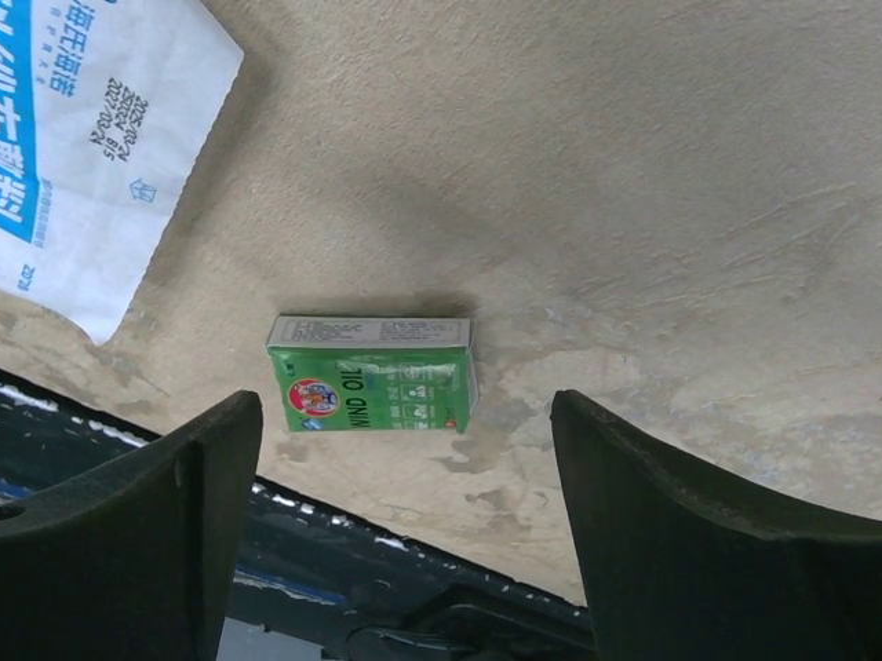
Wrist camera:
Input: fingers to the small green packet seen at (370, 372) how far
Answer in centimetres. Leave out the unit.
Output: 1.9
